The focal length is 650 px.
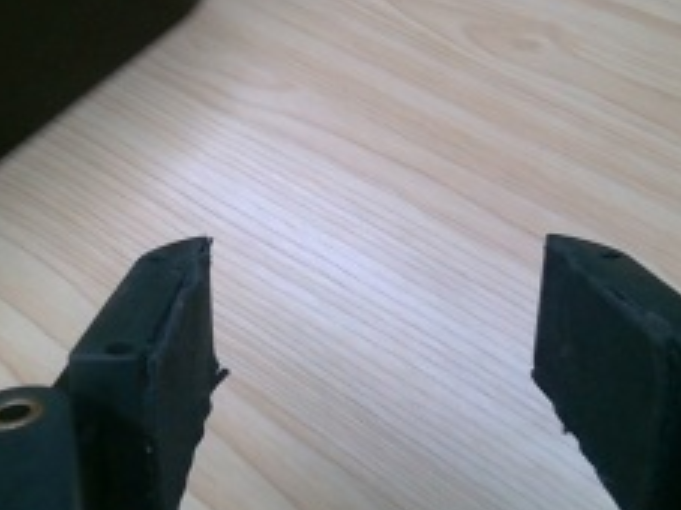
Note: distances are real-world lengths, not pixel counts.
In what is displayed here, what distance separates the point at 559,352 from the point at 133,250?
134 mm

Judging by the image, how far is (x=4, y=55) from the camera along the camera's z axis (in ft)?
0.629

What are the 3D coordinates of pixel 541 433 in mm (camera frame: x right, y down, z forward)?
(48, 43, 159)

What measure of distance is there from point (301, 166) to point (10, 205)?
0.304 ft

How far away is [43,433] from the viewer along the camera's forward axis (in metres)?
0.063

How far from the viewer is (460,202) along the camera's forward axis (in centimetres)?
19.6

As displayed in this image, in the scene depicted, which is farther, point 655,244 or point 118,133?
point 118,133

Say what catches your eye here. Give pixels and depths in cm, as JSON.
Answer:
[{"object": "table", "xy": [523, 103], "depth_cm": 21.7}]

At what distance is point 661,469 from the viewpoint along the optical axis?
75 mm

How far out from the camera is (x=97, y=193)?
0.666ft

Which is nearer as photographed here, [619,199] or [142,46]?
[619,199]

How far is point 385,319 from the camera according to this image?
176 millimetres

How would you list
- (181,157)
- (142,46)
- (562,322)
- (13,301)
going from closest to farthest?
(562,322), (13,301), (181,157), (142,46)

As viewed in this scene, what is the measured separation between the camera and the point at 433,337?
0.173m

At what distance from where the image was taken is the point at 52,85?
0.694ft

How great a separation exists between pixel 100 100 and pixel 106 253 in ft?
0.217

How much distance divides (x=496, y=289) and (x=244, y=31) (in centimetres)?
13.7

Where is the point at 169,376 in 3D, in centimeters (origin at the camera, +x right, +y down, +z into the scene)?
(-2.0, 1.4, 7.6)
